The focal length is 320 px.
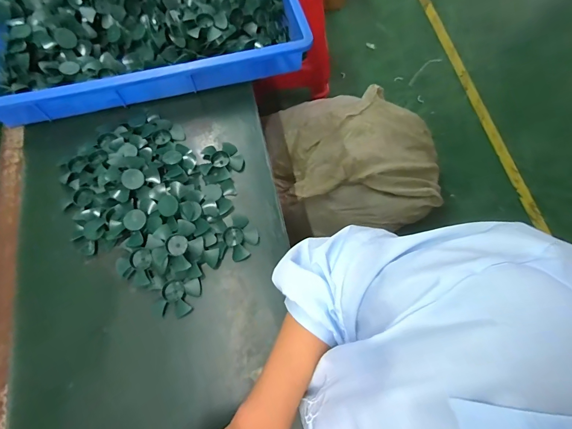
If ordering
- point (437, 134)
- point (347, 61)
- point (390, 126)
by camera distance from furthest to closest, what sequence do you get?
point (347, 61)
point (437, 134)
point (390, 126)

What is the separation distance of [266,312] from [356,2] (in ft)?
6.143

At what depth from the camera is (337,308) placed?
345mm

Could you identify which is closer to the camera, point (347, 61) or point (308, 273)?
point (308, 273)

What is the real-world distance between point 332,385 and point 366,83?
1.374 meters

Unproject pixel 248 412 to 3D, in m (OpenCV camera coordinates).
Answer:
(-0.038, 0.203, 0.331)

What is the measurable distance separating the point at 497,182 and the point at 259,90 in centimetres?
105.7

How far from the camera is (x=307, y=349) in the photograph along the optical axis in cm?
37.9

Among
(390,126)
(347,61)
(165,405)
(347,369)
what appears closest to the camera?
(347,369)

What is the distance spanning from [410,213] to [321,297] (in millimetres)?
801

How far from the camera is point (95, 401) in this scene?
1.412 ft

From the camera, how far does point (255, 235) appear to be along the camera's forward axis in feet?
1.622

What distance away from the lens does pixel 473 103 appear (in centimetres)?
139.6

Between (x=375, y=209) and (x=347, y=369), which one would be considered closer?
(x=347, y=369)

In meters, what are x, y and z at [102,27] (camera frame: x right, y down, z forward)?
(-0.330, -0.336, 0.581)

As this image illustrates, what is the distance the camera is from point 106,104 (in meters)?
0.547

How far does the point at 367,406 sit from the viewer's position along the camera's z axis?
0.259m

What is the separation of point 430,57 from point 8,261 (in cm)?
178.9

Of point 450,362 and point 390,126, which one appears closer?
point 450,362

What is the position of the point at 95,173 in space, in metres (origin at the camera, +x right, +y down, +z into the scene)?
(-0.297, -0.063, 0.504)

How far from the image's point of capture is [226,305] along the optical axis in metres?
0.465

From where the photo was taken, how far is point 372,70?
60.62 inches

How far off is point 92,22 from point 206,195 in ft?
1.259
